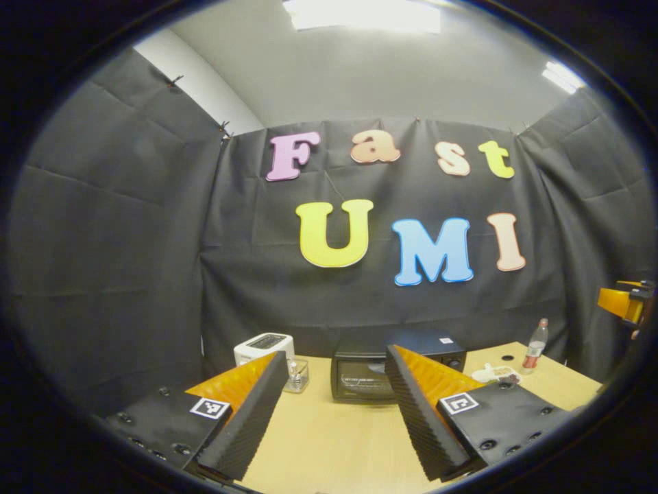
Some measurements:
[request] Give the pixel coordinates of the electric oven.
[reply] [361, 377]
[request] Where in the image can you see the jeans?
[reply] jeans not found
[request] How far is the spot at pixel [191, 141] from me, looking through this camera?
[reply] 87.4 centimeters
